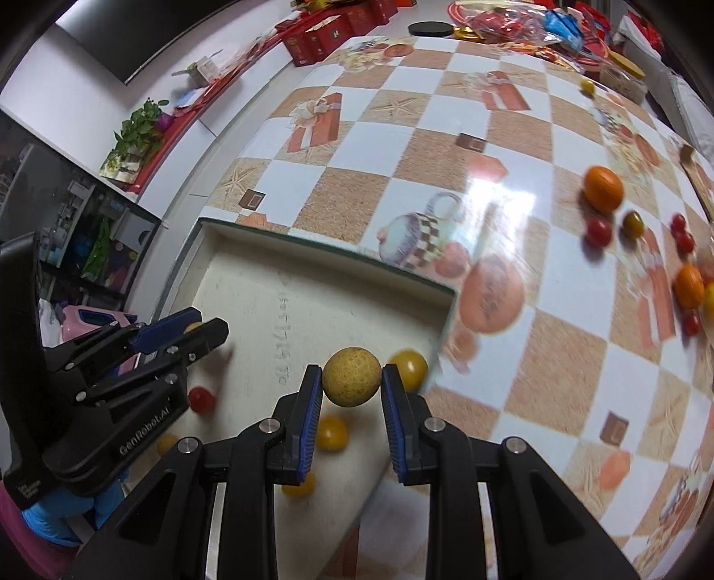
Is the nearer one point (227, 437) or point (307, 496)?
point (307, 496)

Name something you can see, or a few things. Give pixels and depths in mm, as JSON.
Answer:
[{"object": "checkered tablecloth", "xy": [513, 134], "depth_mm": 177}]

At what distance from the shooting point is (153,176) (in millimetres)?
990

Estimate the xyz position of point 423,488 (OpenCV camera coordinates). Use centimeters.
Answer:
(4.4, 11.1, 13.5)

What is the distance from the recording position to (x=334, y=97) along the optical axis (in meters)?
0.249

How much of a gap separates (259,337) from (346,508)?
0.132 meters

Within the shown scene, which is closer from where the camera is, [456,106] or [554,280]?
[554,280]

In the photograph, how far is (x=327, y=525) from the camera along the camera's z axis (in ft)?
0.459

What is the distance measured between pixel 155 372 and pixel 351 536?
0.521 ft

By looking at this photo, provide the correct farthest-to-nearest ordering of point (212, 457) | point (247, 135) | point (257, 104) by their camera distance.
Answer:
point (257, 104), point (247, 135), point (212, 457)

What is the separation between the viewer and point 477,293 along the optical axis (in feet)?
0.516

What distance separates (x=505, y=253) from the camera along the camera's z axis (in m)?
0.157

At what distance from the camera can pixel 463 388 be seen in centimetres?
14.5

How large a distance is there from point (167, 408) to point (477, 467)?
122mm

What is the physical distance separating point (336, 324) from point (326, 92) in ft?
0.910

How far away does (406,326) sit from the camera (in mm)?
162

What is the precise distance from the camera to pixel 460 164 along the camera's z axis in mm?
184

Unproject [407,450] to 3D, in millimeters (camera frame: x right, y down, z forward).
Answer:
(17, 43, 71)
